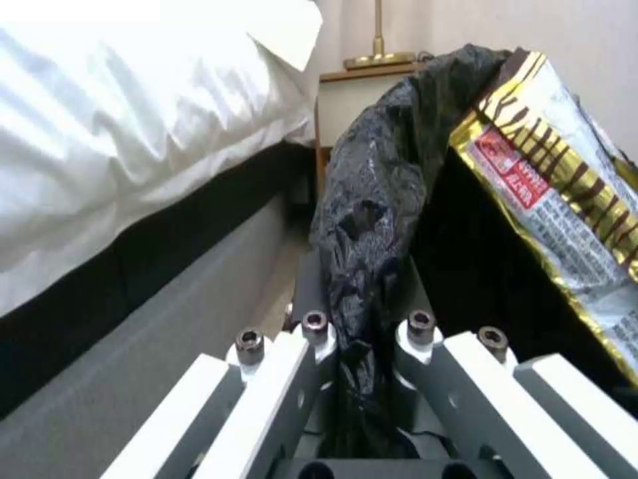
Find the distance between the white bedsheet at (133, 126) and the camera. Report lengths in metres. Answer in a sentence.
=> The distance between the lens and the white bedsheet at (133, 126) is 0.401 m.
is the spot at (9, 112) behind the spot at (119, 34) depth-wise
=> Nope
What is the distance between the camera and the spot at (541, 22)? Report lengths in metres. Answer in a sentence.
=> Measured from the camera, the spot at (541, 22) is 1.039 m away.
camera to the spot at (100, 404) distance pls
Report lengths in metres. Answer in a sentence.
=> The spot at (100, 404) is at a depth of 0.415 m.
